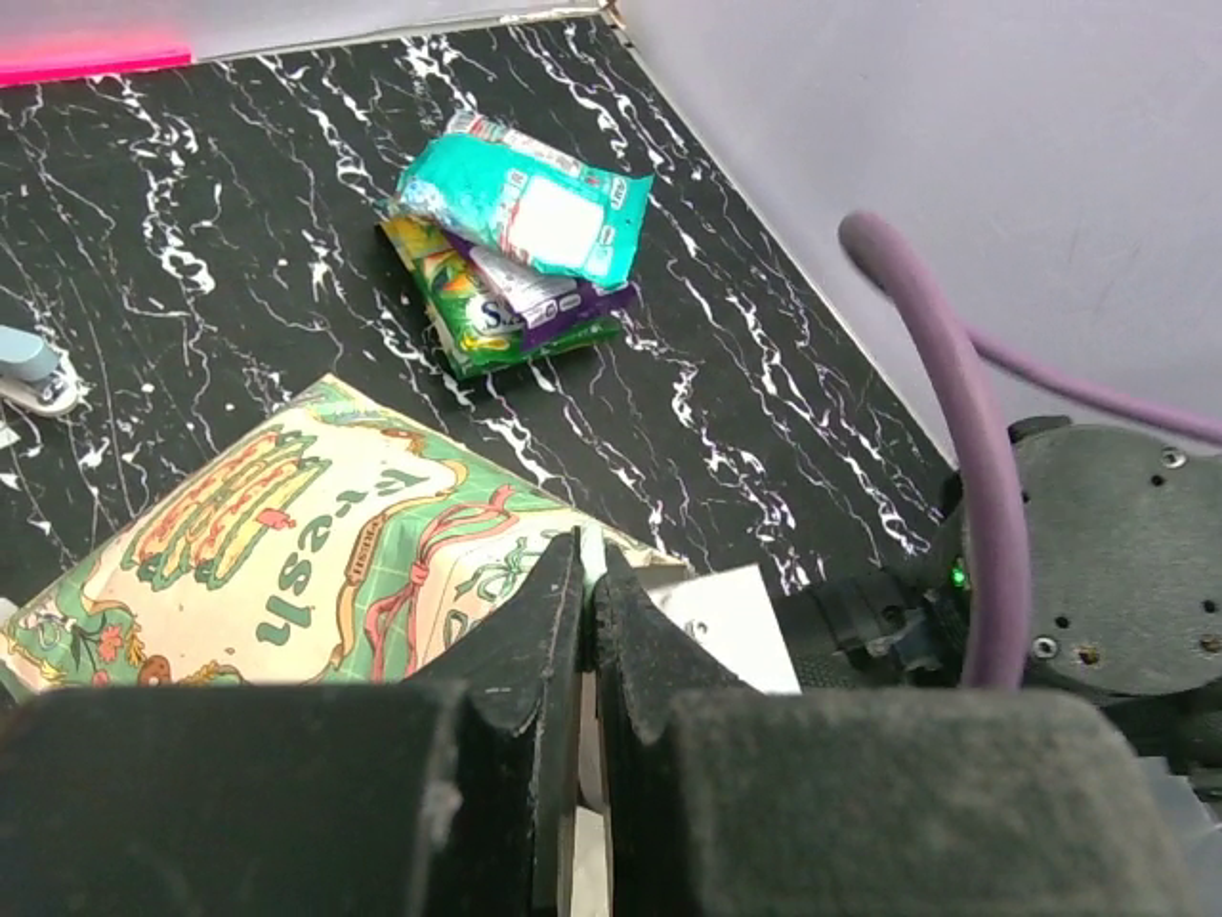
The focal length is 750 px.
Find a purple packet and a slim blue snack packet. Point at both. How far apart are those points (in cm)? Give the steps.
Purple packet: pixel (548, 304), depth ≈ 52.6 cm
Slim blue snack packet: pixel (506, 191), depth ≈ 50.9 cm
Offset in the image plane ≈ 7.8 cm
Depth offset = 52.6 - 50.9 = 1.7 cm
Total distance = √(offset in the image plane² + depth offset²) = √(7.8² + 1.7²) = 8.0 cm
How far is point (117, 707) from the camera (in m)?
0.033
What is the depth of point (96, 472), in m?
0.436
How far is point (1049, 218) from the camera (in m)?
0.635
